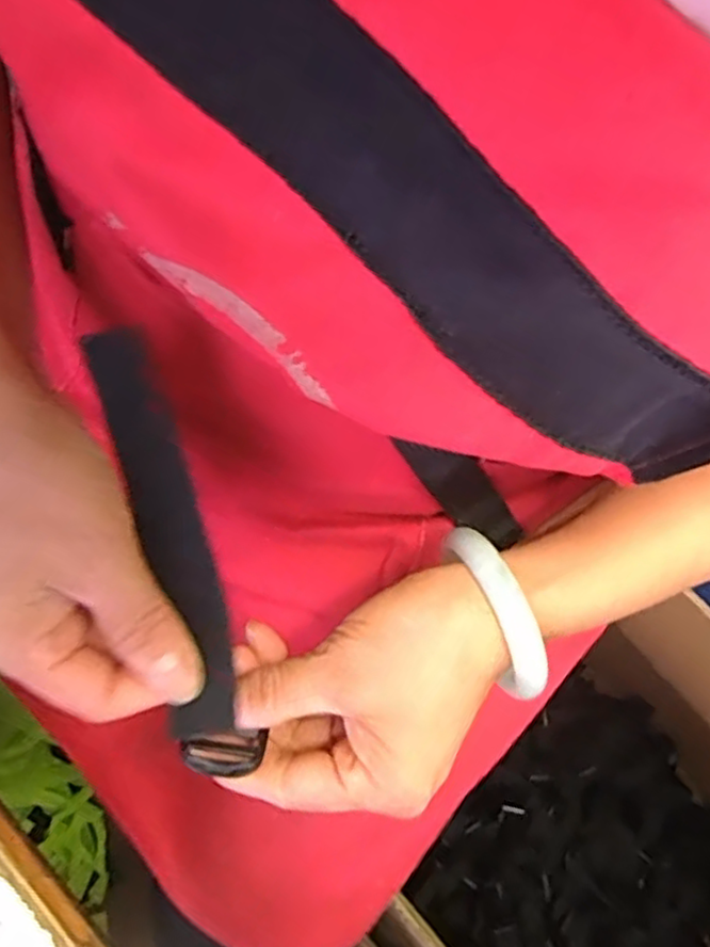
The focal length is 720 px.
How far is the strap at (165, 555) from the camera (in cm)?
24.8
